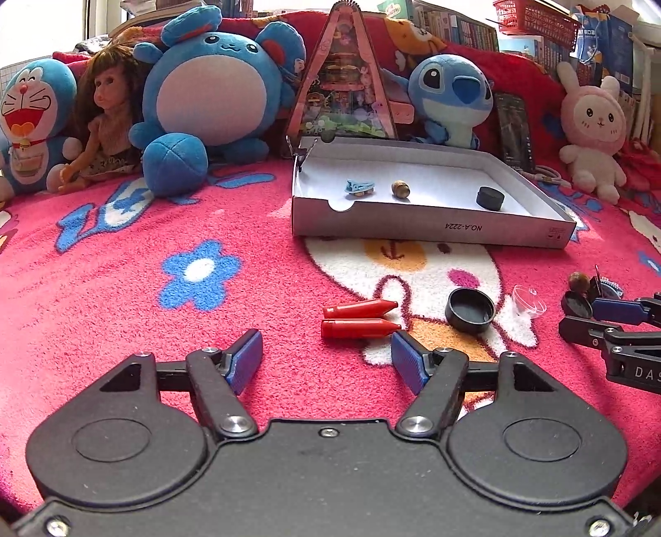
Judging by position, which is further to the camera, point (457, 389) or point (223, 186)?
point (223, 186)

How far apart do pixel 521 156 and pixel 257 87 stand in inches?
19.13

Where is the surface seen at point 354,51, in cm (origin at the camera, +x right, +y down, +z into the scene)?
(3.7, -29.5, 36.1)

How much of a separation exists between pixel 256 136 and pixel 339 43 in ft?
0.599

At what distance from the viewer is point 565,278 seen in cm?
22.9

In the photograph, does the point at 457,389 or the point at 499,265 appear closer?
the point at 457,389

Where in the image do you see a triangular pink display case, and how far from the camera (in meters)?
(345, 78), 0.388 meters

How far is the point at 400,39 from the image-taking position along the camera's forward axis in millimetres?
430

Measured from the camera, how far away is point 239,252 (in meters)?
0.232

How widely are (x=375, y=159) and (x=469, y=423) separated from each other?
420 millimetres

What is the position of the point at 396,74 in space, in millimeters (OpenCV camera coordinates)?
(119, -325, 461)

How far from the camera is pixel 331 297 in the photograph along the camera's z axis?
0.656ft

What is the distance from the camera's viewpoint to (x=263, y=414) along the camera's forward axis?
131 millimetres

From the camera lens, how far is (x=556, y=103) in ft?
1.545

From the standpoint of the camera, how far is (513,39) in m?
0.478

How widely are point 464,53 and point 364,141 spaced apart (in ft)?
1.021

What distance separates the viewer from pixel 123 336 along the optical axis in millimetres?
156

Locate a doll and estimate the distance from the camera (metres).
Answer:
[108,120], 0.344 metres

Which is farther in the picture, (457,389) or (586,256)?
(586,256)
